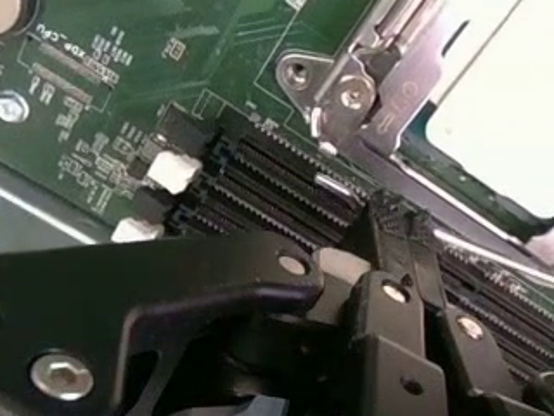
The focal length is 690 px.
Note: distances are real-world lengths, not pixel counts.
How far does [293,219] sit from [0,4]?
7.8 centimetres

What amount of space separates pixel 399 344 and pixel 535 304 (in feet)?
0.29

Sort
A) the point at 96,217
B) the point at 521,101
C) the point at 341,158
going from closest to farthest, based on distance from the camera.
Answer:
1. the point at 521,101
2. the point at 341,158
3. the point at 96,217

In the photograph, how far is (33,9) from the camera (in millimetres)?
160

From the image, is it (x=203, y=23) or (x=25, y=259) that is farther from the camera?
(x=203, y=23)

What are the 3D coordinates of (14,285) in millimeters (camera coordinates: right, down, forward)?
(-30, 9, 80)

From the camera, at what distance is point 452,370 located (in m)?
0.11

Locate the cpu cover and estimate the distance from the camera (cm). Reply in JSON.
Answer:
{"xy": [388, 44], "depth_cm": 14.5}

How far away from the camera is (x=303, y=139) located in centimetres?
16.4

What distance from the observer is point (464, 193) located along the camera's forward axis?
16.2 cm

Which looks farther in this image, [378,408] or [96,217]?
[96,217]

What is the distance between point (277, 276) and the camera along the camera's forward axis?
0.349ft

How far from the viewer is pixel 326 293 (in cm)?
11.8

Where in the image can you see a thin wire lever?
(520, 266)

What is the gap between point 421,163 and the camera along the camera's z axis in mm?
160

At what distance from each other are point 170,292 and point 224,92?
80 mm

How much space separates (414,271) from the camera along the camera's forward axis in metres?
0.13

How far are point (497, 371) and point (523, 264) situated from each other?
0.213 feet

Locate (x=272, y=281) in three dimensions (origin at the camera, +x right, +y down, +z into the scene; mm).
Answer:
(-1, 11, 104)
